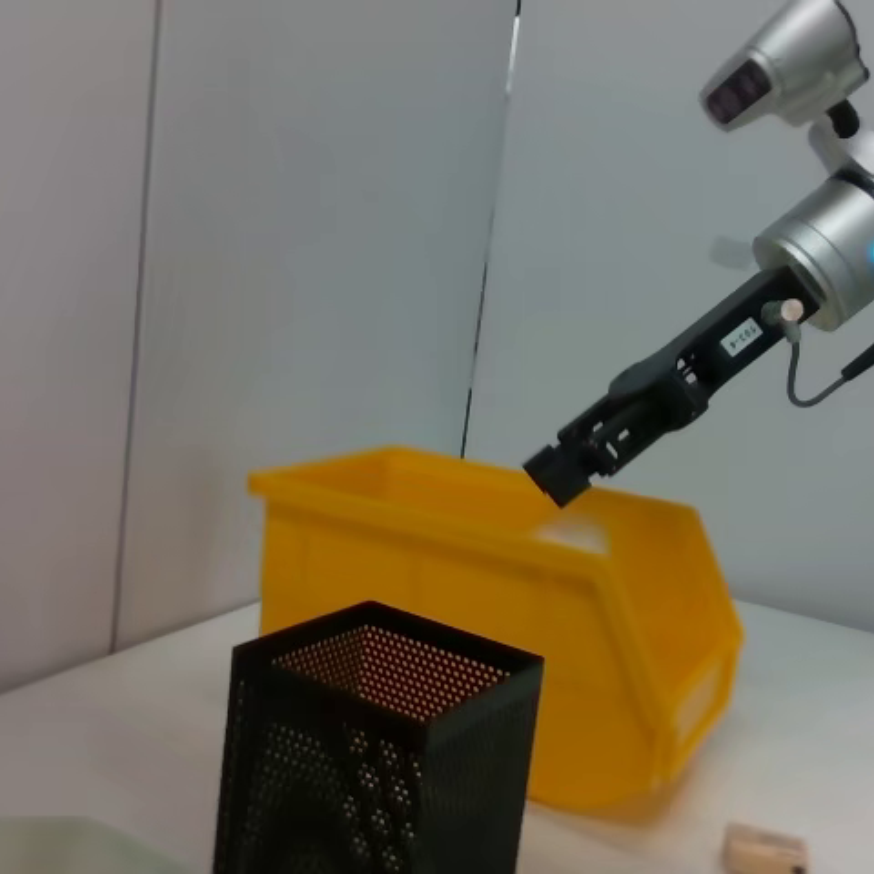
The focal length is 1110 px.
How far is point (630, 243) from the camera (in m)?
0.890
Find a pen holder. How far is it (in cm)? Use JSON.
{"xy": [383, 723], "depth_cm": 30.8}
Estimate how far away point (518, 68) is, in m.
0.917
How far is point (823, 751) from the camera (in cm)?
59.1
